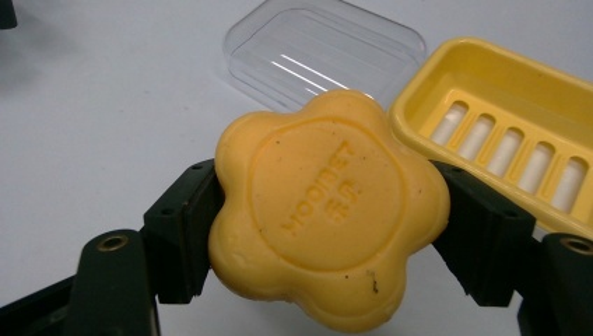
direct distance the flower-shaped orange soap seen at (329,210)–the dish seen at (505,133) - 171 millimetres.
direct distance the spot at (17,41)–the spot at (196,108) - 186 millimetres.
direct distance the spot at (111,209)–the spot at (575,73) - 324 millimetres.
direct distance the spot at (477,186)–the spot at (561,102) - 147 millimetres.
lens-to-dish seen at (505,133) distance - 185 millimetres.
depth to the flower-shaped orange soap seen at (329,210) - 68 millimetres.
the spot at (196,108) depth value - 215 millimetres.
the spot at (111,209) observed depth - 181 millimetres.
